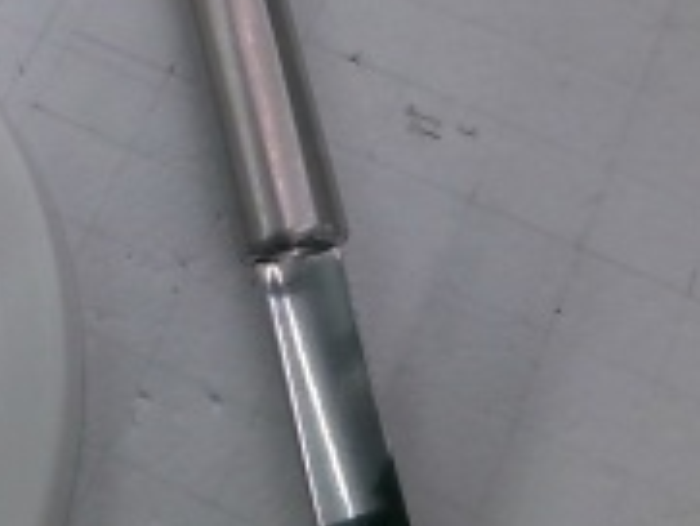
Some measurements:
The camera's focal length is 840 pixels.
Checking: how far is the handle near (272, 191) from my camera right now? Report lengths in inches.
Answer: About 6.5 in.
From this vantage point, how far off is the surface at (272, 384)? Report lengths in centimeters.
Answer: The surface at (272, 384) sits about 16.7 cm away.
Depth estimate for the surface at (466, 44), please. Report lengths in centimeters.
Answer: Looks like 19.0 cm.
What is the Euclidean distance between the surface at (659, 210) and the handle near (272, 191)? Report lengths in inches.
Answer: 3.2 in
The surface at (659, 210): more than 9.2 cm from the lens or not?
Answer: yes
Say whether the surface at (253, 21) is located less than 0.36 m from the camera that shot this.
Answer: yes
